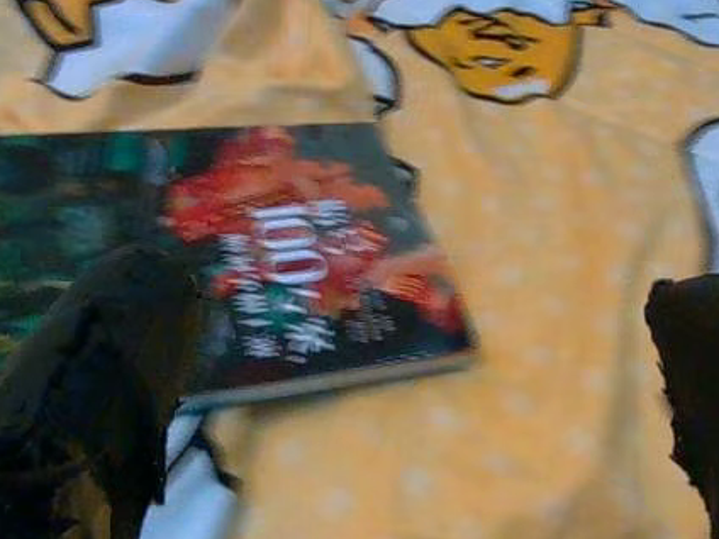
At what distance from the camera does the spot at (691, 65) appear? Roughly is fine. approx. 17 inches
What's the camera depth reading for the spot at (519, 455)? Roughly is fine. approx. 10 inches
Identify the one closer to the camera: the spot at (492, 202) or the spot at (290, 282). the spot at (290, 282)
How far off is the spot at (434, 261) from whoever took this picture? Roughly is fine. approx. 12 inches
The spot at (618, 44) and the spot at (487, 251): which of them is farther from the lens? the spot at (618, 44)
